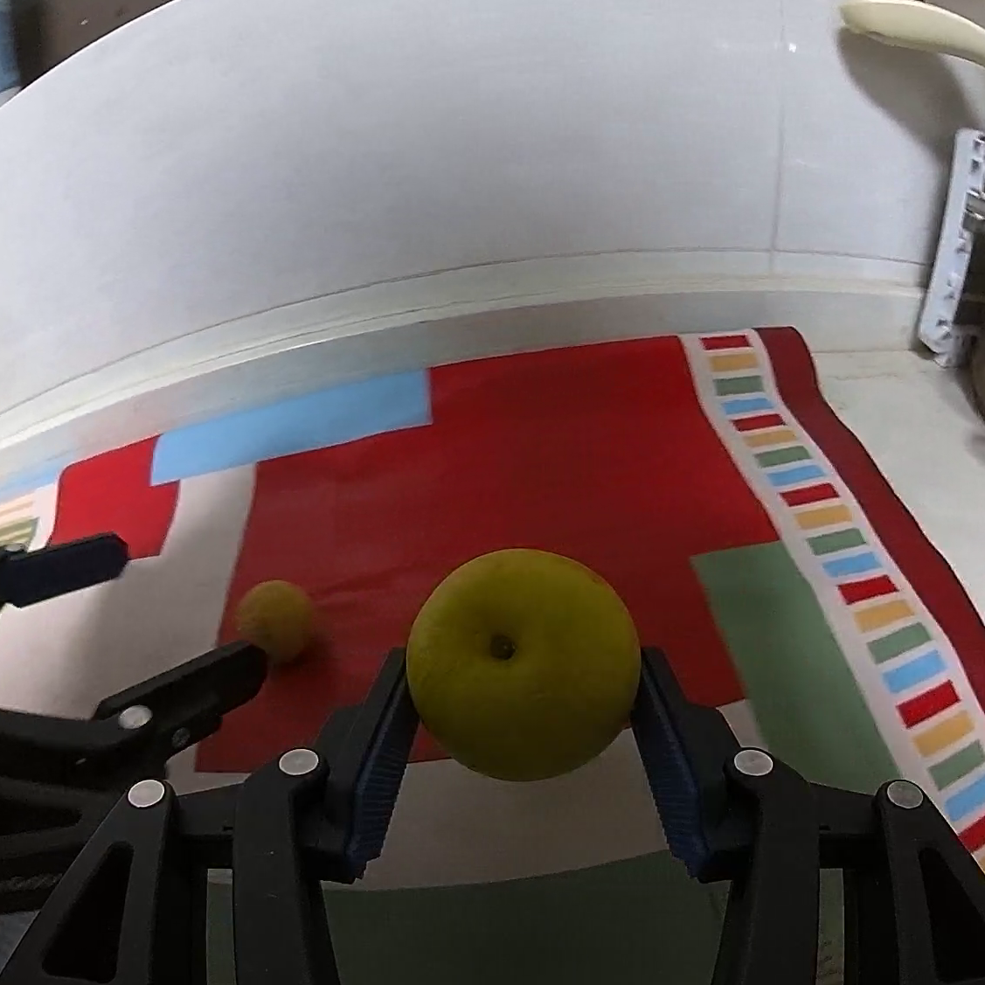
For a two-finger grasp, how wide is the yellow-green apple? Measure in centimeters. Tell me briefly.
Around 4.4 centimeters, I'd say.
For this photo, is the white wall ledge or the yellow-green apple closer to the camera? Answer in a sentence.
It looks like the yellow-green apple is nearer.
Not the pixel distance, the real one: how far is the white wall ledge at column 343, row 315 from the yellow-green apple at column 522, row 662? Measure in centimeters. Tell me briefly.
Roughly 22.7 centimeters in a straight line.
